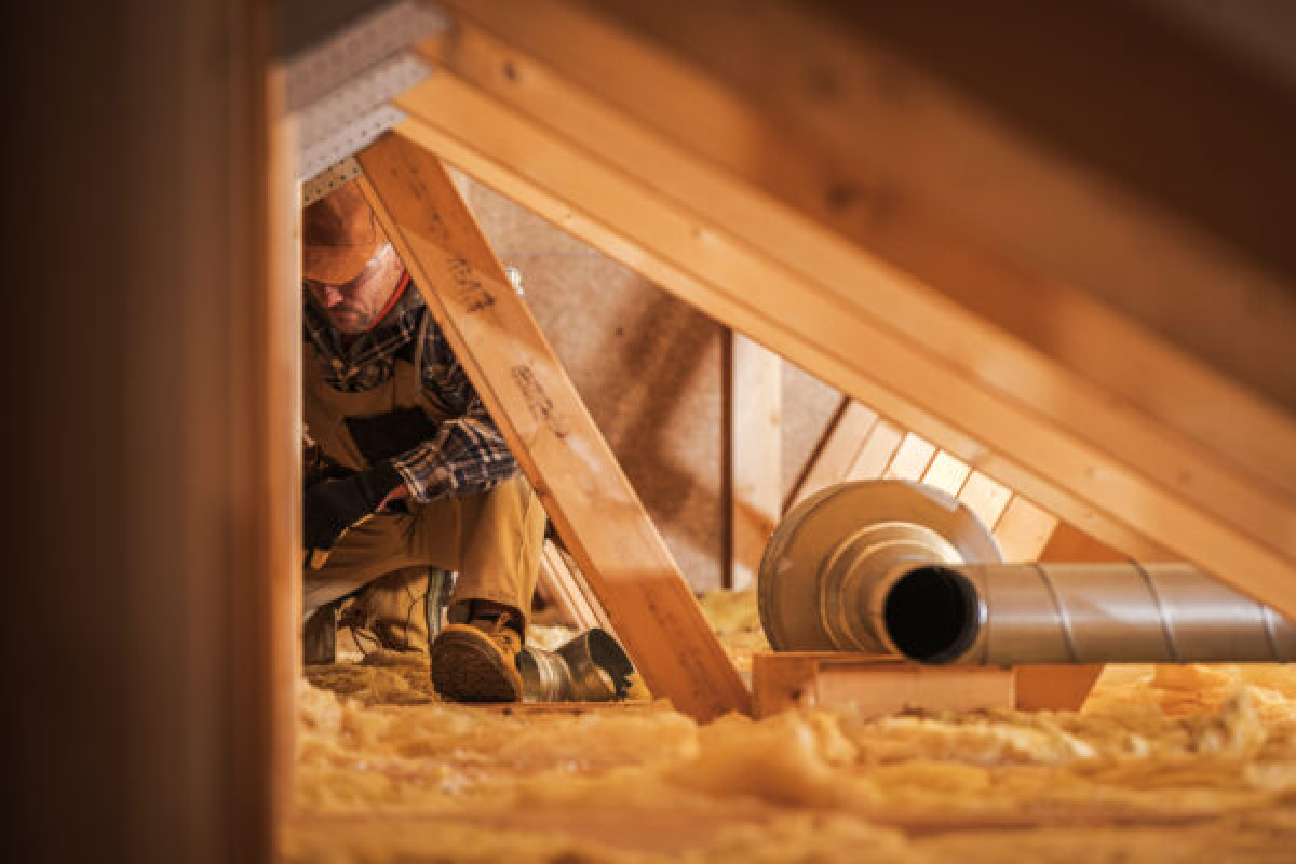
> Tell me how long the wooden beam at column 549, row 430 is, end to end.
Options: 6 feet | 3 feet
3 feet
> Can you measure the orange cap at column 340, row 236 to the work boot at column 478, row 659, in feet? Round it.
3 feet
> Could you check which is nearer to the camera, the wooden beam at column 549, row 430 or the plaid shirt?
Options: the wooden beam | the plaid shirt
the wooden beam
